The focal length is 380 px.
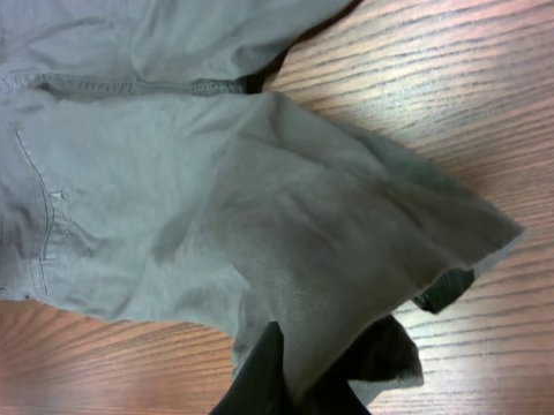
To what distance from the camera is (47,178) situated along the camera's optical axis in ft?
1.124

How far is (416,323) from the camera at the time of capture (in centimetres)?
26.1

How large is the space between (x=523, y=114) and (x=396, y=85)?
7.4cm

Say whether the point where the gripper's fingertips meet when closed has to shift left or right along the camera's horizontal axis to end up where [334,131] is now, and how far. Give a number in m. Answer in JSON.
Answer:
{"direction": "right", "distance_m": 0.034}

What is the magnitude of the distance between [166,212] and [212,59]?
12.4cm

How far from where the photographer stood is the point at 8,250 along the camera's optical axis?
0.370 meters

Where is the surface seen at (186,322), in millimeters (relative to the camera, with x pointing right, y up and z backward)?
(-81, -103, -340)

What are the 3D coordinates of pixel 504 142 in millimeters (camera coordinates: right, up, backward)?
(135, 39, -216)

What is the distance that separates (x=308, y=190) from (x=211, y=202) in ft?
0.245

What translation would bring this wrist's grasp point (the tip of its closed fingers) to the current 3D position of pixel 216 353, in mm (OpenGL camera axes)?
(-57, -95, -240)

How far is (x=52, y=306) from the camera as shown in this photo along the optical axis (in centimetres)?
40.6

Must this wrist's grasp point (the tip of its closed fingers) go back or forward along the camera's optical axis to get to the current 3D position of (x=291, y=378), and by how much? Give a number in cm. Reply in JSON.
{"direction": "back", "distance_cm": 2.9}

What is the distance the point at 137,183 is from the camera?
0.308 metres

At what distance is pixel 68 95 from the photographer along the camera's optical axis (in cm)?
31.2

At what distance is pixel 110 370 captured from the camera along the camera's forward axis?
0.395 meters

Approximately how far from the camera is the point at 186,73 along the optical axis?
0.269 meters

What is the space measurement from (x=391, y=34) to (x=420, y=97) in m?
0.043

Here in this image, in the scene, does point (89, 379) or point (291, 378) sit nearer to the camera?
point (291, 378)

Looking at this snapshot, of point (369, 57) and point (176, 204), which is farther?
point (176, 204)

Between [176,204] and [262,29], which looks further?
[176,204]

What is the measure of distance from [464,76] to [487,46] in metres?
0.019

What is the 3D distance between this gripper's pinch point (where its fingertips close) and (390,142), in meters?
0.174

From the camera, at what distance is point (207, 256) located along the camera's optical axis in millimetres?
277

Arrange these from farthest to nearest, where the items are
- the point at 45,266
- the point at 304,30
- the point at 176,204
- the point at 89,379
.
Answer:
the point at 89,379 → the point at 45,266 → the point at 176,204 → the point at 304,30

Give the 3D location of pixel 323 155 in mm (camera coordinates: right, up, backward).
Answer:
(31, 35, -246)

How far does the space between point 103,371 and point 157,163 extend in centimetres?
25.0

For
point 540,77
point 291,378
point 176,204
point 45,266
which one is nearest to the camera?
point 291,378
